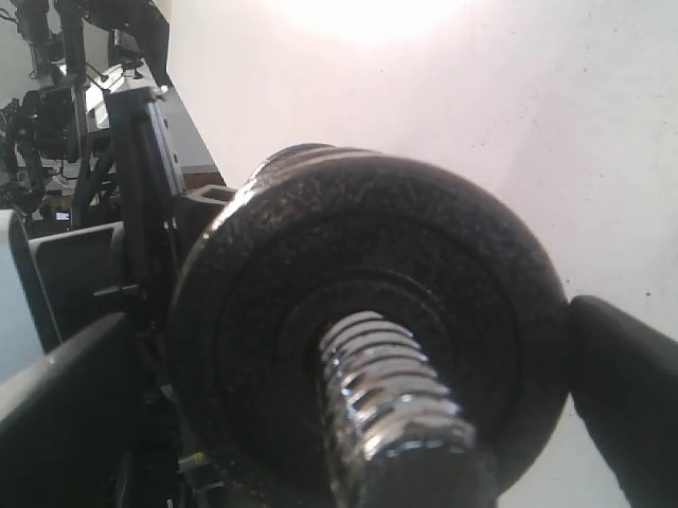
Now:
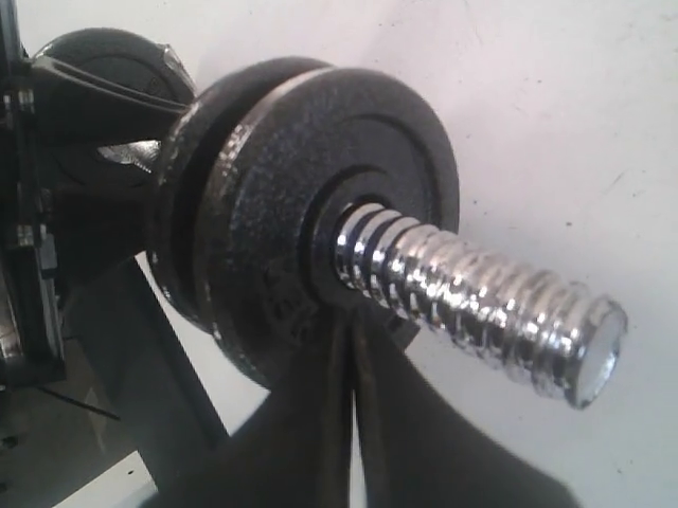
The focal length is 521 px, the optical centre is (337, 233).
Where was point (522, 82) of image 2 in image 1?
[598, 178]
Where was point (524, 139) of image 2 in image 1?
[609, 226]
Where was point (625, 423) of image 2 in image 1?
out of view
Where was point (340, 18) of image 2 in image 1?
[447, 147]
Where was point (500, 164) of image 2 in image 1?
[592, 250]
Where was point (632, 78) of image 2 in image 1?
out of view
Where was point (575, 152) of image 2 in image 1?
[654, 233]
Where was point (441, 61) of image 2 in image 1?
[529, 170]
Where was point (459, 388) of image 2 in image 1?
[592, 467]
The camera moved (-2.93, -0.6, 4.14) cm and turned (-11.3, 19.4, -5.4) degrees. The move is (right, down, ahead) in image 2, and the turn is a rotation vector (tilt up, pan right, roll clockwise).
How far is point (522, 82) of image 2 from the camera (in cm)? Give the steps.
In image 1: (598, 178)
Lens distortion: small
Corrected for the turn = (598, 178) rotated by (11.3, -19.4, 5.4) degrees = (416, 97)
Shift in x = 416 - 522 = -106 px
Pixels from centre = 416 - 337 = 79 px
Depth = (focal length * move right - pixels from centre * move ahead) / shift = (521 * (-2.93) - 79 * 4.14) / (-106) = (-1526.53 - 327.06) / (-106) = -1853.59 / (-106) = 17.5 cm
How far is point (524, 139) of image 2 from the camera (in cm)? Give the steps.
In image 1: (609, 226)
Lens distortion: small
Corrected for the turn = (609, 226) rotated by (11.3, -19.4, 5.4) degrees = (418, 143)
Shift in x = 418 - 524 = -106 px
Pixels from centre = 418 - 337 = 81 px
Depth = (focal length * move right - pixels from centre * move ahead) / shift = (521 * (-2.93) - 81 * 4.14) / (-106) = (-1526.53 - 335.34) / (-106) = -1861.87 / (-106) = 17.6 cm
